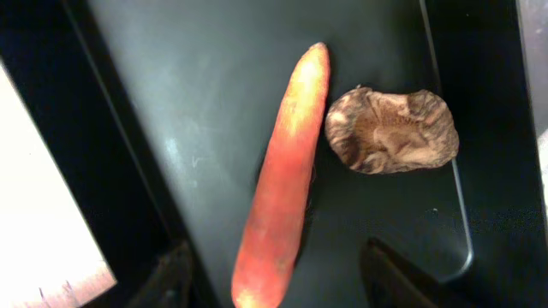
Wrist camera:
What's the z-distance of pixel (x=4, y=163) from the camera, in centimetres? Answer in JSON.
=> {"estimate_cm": 14.0}
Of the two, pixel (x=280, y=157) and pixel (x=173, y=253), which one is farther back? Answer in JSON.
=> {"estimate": "pixel (x=280, y=157)"}
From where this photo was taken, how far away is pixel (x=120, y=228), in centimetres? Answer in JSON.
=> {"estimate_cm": 12.2}
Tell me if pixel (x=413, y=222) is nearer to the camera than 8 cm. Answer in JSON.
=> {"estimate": false}
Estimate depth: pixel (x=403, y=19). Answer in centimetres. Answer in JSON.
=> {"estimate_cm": 13.8}
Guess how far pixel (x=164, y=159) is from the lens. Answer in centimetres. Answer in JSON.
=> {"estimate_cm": 14.3}
